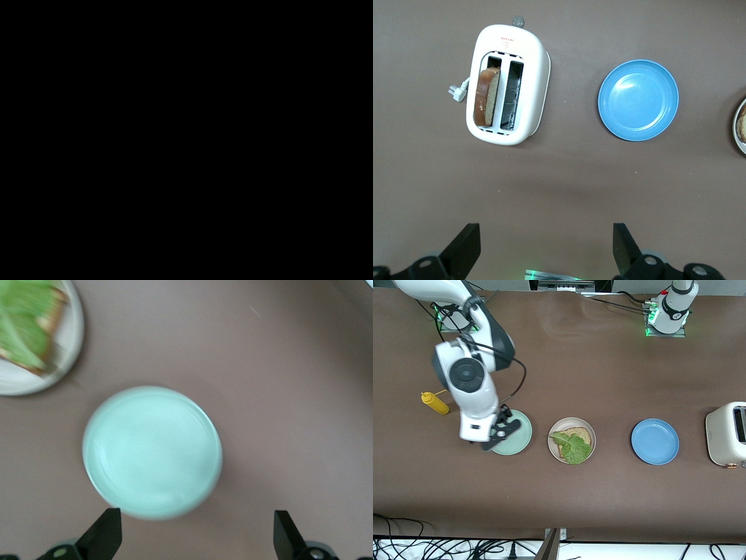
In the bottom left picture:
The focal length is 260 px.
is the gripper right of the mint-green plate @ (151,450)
yes
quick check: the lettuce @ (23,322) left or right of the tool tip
left
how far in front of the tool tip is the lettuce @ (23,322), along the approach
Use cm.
18
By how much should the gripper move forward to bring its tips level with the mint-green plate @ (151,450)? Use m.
0.25
